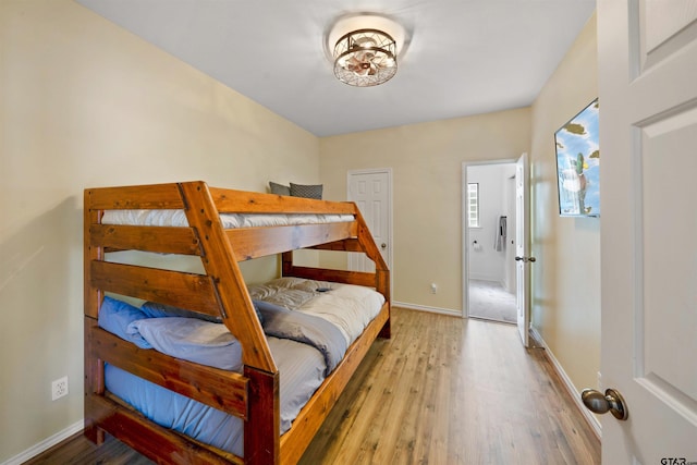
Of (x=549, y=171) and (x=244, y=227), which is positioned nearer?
(x=244, y=227)

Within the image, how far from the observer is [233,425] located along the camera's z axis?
1.10m

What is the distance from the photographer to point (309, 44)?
77.2 inches

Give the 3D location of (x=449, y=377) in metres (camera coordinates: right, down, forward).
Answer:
(0.83, 1.20, 2.12)

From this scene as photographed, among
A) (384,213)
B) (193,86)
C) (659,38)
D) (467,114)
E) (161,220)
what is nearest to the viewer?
(659,38)

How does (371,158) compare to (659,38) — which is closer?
(659,38)

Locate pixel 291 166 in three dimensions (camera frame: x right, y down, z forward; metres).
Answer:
(-0.82, -0.95, 3.65)

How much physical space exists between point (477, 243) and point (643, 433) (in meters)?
5.49

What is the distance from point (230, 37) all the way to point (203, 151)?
0.98 metres

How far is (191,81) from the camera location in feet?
7.44

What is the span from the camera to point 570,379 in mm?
1955

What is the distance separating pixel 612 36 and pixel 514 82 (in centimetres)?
235

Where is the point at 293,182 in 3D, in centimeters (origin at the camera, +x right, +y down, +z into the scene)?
(-80, -73, 371)

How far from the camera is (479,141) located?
3283mm

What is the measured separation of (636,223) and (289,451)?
1386 millimetres

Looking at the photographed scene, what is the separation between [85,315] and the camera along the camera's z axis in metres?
1.55

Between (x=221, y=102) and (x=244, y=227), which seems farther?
(x=221, y=102)

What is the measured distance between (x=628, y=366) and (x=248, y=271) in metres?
2.95

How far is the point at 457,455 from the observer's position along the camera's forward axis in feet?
4.64

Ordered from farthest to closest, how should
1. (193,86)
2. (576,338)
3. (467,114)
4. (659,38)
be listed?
1. (467,114)
2. (193,86)
3. (576,338)
4. (659,38)

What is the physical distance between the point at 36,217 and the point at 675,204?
2530 mm

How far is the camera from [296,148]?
12.3 ft

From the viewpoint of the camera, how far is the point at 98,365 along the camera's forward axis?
1517 millimetres
